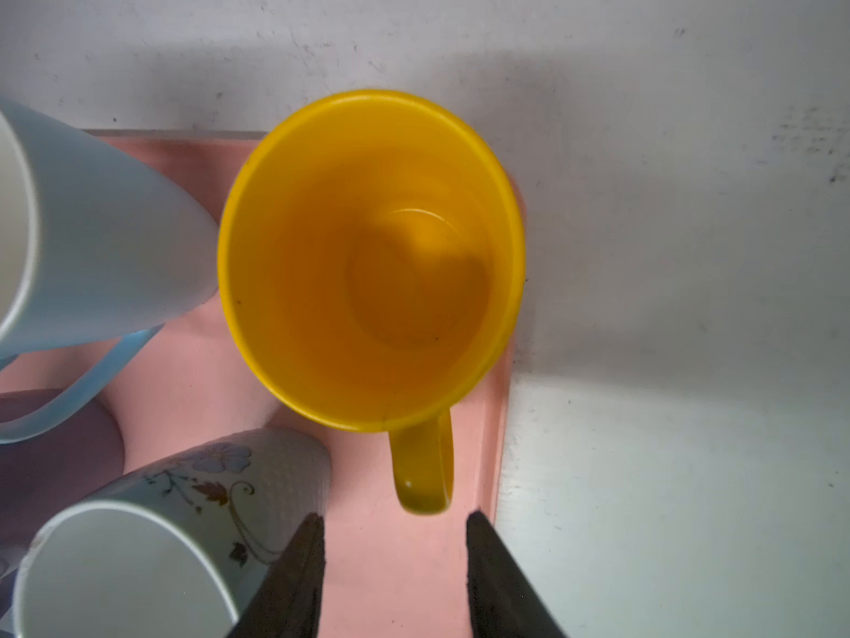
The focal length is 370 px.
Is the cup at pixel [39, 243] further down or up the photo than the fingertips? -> up
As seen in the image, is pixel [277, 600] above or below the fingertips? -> below
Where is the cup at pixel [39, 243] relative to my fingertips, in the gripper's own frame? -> left by 10.3 centimetres, up by 6.0 centimetres, forward by 4.0 centimetres
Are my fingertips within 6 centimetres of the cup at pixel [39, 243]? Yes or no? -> no
